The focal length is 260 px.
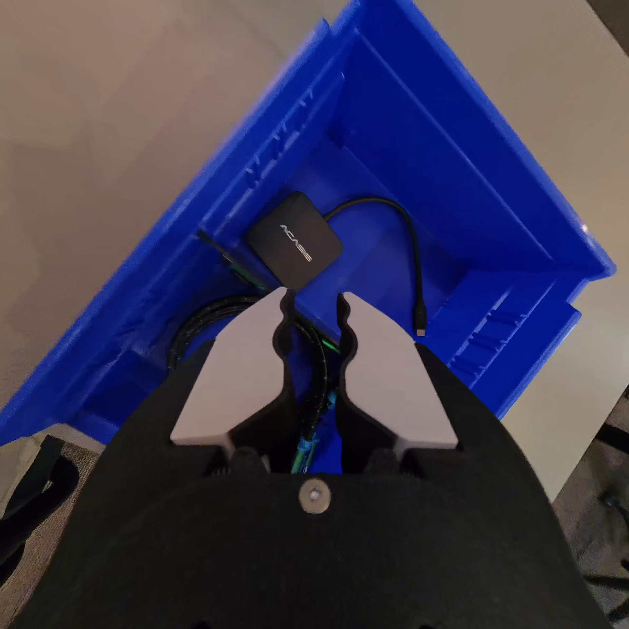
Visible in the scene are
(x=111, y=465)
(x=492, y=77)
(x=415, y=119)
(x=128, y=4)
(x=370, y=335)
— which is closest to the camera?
(x=111, y=465)

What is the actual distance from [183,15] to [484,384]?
1.105ft

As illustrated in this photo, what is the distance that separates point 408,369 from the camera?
3.24 inches

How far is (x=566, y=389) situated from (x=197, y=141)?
0.445 metres

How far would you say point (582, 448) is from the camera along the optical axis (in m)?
0.315

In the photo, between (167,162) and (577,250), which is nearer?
(577,250)

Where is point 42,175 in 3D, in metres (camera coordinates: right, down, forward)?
(-0.195, -0.100, 0.189)

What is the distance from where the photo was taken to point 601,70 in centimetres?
25.4

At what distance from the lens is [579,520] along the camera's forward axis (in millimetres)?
1334

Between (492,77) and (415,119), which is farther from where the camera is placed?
(492,77)

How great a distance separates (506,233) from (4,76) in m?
0.362

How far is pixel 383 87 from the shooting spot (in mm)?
156

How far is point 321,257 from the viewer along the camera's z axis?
21.8 centimetres

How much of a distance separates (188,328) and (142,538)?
0.175m

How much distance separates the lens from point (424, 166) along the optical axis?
0.608 feet

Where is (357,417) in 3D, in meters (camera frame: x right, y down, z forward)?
(0.011, 0.027, 0.068)

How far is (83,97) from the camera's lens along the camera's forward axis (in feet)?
0.614
